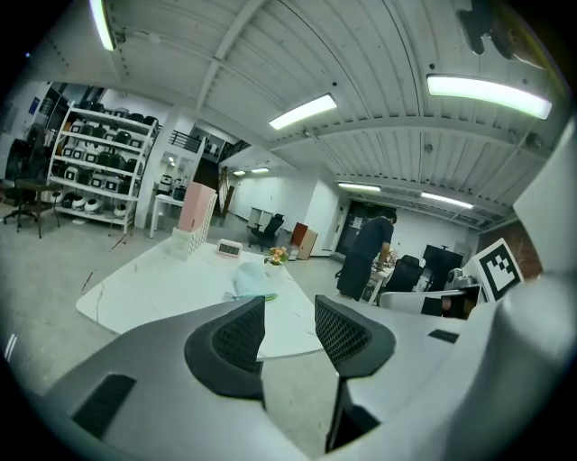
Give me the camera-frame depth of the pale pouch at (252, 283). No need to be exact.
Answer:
0.5 metres.
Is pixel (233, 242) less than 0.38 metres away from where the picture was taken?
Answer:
No.
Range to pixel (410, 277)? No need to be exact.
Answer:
1.7 metres.
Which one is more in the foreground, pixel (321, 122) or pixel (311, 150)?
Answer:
Pixel (321, 122).
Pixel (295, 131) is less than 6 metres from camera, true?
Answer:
Yes.
